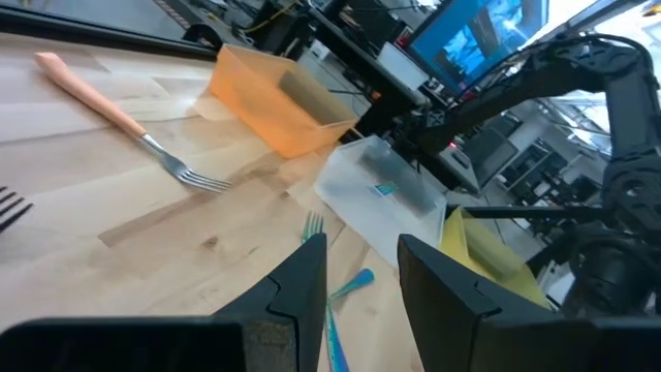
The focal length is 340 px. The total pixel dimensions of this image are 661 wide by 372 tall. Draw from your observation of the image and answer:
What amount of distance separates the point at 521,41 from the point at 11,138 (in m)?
1.311

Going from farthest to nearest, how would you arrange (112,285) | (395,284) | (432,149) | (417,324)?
(432,149)
(395,284)
(112,285)
(417,324)

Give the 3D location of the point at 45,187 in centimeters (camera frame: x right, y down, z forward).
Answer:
(-19.3, -0.1, 22.2)

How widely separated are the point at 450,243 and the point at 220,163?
386 mm

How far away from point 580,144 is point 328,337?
452.9cm

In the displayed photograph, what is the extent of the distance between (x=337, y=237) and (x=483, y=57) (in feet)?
3.126

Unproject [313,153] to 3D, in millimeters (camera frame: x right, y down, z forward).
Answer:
(-34, -60, 566)

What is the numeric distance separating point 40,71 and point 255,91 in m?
0.229

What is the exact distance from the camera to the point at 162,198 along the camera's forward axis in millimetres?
281

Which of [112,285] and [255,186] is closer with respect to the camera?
[112,285]

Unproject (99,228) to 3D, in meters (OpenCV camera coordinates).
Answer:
(-0.159, 0.027, 0.225)

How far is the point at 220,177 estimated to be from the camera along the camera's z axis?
354 mm

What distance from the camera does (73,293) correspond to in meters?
0.187

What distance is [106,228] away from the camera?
0.228m

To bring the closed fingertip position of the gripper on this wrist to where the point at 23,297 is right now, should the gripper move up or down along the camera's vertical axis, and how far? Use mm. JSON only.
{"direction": "down", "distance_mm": 37}

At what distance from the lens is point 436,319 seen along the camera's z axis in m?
0.076

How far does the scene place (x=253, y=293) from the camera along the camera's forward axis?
0.066 meters

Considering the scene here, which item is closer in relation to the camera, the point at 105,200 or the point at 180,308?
the point at 180,308

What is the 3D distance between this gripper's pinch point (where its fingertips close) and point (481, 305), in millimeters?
51

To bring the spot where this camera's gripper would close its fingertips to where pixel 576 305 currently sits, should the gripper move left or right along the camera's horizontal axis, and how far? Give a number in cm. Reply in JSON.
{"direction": "right", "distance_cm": 22.3}

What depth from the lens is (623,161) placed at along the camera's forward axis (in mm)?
346

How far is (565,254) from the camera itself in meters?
0.635

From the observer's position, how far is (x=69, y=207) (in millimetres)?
222

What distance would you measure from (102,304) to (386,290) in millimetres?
290

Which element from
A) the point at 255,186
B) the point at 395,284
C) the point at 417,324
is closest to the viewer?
the point at 417,324

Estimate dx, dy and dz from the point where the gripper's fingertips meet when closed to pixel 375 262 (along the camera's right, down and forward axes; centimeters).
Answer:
(4.3, 7.5, 31.8)
